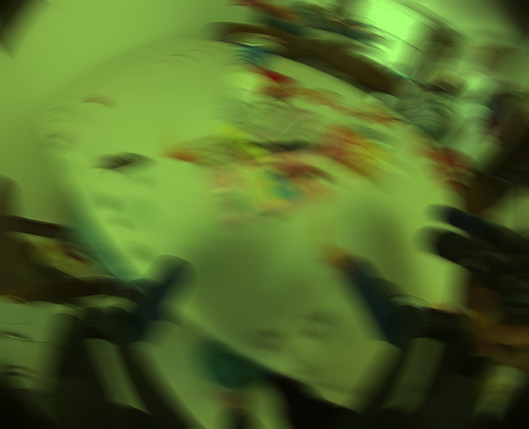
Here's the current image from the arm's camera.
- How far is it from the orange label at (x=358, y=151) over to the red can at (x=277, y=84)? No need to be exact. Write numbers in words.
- twenty-three centimetres
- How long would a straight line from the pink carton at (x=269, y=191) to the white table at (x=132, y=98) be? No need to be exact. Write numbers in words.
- forty-five centimetres
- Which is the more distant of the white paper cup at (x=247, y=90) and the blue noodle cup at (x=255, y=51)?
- the blue noodle cup
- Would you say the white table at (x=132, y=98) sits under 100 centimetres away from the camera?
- yes
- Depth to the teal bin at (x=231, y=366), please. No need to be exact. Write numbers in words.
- sixty-four centimetres
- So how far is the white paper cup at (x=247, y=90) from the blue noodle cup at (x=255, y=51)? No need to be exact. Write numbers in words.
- twenty-two centimetres
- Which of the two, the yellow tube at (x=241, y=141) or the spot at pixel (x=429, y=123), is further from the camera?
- the spot at pixel (x=429, y=123)
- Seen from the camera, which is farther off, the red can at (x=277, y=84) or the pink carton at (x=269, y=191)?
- the red can
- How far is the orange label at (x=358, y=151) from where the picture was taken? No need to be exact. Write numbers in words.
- thirty-one centimetres
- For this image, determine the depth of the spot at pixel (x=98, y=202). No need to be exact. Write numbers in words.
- twenty-five centimetres
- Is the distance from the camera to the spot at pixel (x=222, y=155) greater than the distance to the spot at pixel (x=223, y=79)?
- no
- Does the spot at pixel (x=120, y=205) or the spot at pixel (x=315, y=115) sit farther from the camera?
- the spot at pixel (x=315, y=115)
